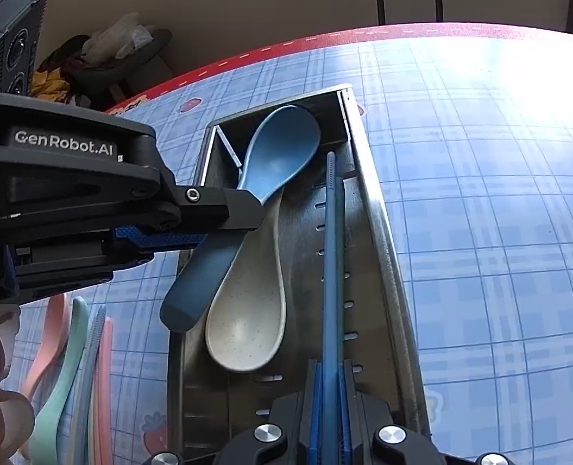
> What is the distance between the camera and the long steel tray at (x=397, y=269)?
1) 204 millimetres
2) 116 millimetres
2
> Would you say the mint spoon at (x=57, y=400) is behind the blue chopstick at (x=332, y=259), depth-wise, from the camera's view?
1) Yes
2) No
1
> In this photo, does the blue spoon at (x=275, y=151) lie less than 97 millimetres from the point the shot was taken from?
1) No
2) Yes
1
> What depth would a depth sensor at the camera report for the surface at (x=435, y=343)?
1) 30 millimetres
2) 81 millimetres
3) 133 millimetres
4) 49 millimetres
3
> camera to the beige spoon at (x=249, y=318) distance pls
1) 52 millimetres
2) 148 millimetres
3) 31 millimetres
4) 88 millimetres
2
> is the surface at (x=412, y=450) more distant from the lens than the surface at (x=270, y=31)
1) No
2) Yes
1
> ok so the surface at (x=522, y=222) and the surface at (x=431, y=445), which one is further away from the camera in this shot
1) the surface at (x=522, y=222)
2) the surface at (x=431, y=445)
1
